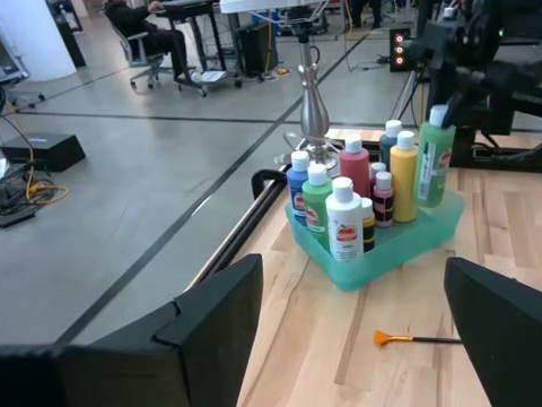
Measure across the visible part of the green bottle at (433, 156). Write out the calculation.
Actual size ≈ 15.2 cm
Endpoints: (425, 206), (442, 105)
Size in pixels = √((442 - 425)² + (206 - 105)²) = 102 px
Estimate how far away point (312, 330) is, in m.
0.445
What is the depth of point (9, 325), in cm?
153.5
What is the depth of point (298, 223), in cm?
53.6
